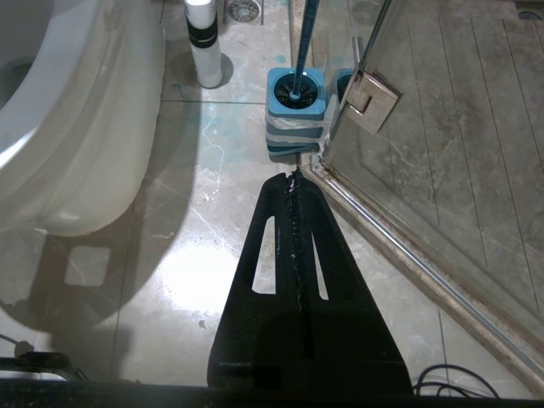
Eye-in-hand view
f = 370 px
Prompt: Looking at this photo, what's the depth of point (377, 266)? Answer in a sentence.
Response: Seen from the camera, point (377, 266) lies at a depth of 722 millimeters.

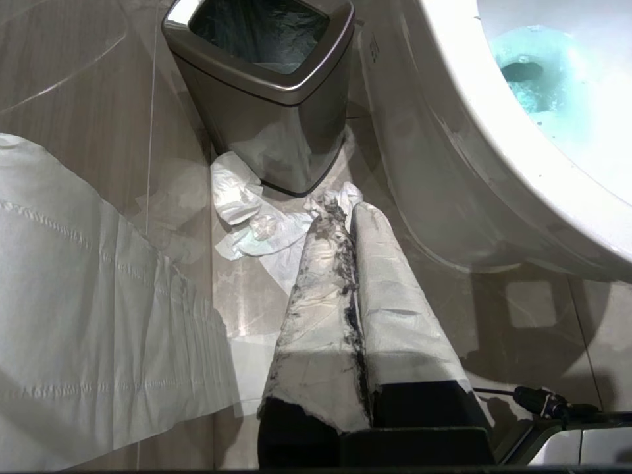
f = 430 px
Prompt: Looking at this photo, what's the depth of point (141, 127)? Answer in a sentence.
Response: Seen from the camera, point (141, 127) lies at a depth of 482 millimeters.

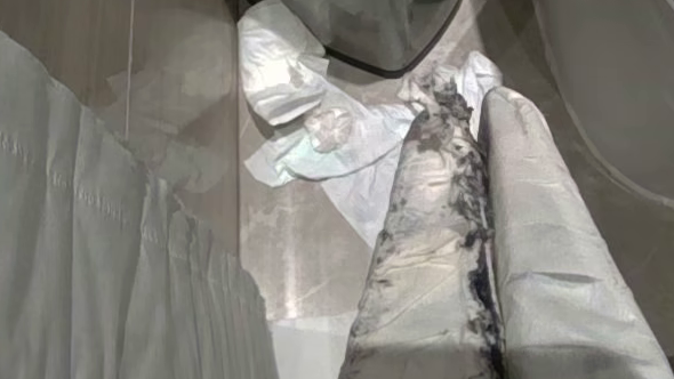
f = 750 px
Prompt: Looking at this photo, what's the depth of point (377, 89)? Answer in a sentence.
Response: Seen from the camera, point (377, 89) lies at a depth of 791 millimeters.

